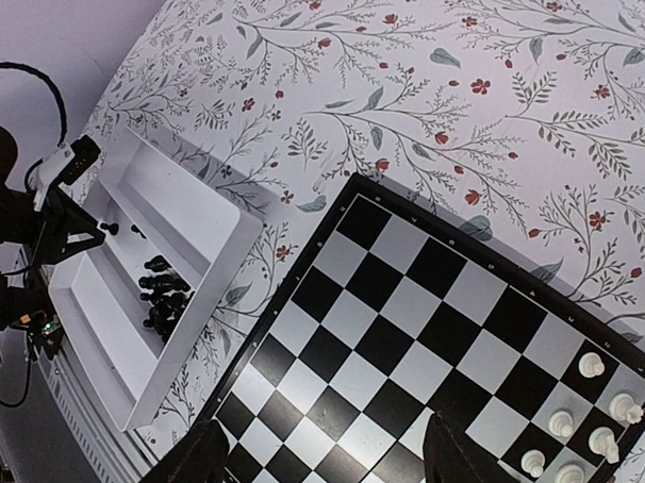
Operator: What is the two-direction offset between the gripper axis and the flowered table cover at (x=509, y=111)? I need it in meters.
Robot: In gripper coordinates, pointing the fingers straight at the flowered table cover at (x=509, y=111) calls for a shift of 0.151 m to the right and 0.084 m up.
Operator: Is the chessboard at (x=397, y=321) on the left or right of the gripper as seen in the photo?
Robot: Right, no doubt.
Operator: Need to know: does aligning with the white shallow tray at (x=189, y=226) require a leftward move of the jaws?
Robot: Yes
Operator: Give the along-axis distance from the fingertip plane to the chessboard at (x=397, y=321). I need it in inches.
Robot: 5.2 in.
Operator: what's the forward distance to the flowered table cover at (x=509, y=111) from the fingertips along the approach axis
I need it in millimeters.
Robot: The flowered table cover at (x=509, y=111) is 207 mm ahead.
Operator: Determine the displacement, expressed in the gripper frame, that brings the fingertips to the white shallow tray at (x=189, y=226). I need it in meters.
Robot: In the end effector's own frame, reaching the white shallow tray at (x=189, y=226) takes a move of 0.132 m to the left, 0.041 m down and 0.276 m forward.
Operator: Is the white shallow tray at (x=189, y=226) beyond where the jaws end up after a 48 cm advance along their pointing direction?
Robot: No
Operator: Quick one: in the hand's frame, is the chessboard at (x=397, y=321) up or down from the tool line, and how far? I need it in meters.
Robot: In the gripper's frame, the vertical correction needed to align with the chessboard at (x=397, y=321) is 0.056 m down.
